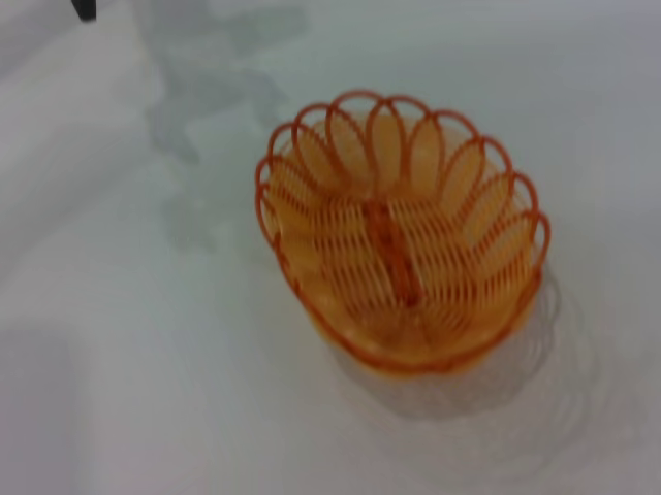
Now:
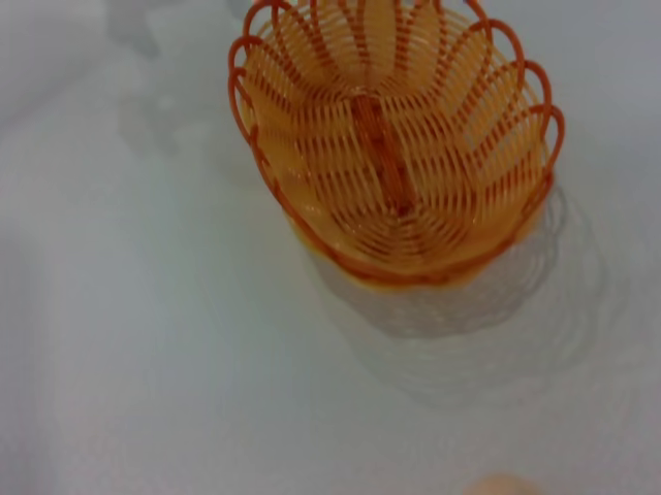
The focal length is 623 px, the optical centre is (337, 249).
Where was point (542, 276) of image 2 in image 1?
[540, 361]
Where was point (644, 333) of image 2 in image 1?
[636, 414]
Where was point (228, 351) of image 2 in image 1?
[256, 434]
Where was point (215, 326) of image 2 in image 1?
[244, 410]
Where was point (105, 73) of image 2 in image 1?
[146, 180]
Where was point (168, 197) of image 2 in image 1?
[202, 291]
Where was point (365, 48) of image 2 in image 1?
[373, 160]
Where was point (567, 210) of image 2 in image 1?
[561, 299]
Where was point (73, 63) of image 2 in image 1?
[118, 171]
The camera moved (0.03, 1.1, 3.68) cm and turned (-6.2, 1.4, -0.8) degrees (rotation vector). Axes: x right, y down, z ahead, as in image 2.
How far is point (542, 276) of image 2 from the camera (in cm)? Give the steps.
Same point in image 1: (540, 361)
Lens distortion: small
Without the rotation = (540, 361) rotated by (6.2, -1.4, 0.8) degrees = (520, 295)
Disparity in x = 520 - 542 = -22 px
Pixels from centre = 520 - 337 = 183 px
Depth = (focal length * move right - pixels from centre * move ahead) / disparity = (623 * 0.03 - 183 * 3.68) / (-22) = (18.69 - 673.44) / (-22) = -654.75 / (-22) = 29.8 cm
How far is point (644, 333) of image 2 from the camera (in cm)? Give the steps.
Same point in image 1: (636, 414)
Lens distortion: small
Without the rotation = (636, 414) rotated by (6.2, -1.4, 0.8) degrees = (609, 346)
Disparity in x = 609 - 644 = -35 px
Pixels from centre = 609 - 337 = 272 px
Depth = (focal length * move right - pixels from centre * move ahead) / disparity = (623 * 0.03 - 272 * 3.68) / (-35) = (18.69 - 1000.96) / (-35) = -982.27 / (-35) = 28.1 cm
